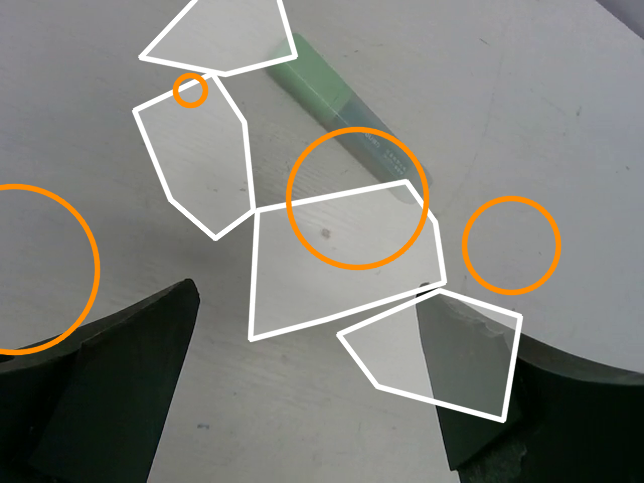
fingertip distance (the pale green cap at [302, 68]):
0.129 m
